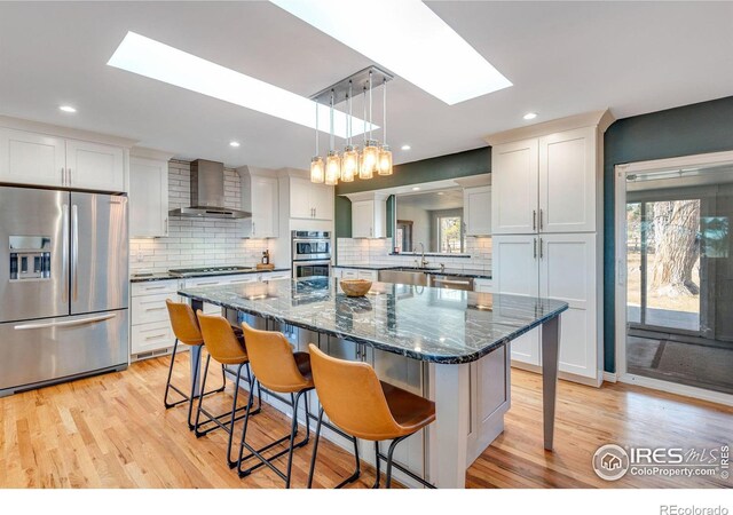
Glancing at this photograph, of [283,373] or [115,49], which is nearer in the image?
[283,373]

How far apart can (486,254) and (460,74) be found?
2503mm

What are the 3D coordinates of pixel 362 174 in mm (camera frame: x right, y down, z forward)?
(-26, -539, 2359)

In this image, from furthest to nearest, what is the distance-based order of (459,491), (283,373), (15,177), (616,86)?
(15,177) > (616,86) > (283,373) > (459,491)

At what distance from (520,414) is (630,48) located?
2.48 meters

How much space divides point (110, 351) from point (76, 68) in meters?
2.61

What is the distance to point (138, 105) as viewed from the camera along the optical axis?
9.48ft

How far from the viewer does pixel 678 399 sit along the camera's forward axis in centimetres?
293

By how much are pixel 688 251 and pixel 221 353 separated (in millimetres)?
3788

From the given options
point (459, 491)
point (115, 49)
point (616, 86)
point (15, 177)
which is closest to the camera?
point (459, 491)

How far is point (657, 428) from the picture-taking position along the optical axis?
2.47 meters

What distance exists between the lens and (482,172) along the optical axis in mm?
4281

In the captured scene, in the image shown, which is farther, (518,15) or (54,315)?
(54,315)

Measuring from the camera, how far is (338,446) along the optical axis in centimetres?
227

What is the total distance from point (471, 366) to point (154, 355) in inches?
146

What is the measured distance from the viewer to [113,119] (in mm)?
3184

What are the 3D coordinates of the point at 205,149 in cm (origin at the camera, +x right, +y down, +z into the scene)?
(-189, -127, 428)

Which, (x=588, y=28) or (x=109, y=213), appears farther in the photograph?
(x=109, y=213)

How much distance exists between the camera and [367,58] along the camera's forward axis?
86.2 inches

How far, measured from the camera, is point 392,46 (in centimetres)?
231

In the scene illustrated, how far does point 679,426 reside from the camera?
2506mm

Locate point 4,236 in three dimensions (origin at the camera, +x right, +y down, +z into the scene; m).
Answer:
(-3.03, -0.18, 3.04)

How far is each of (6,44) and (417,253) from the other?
466 cm
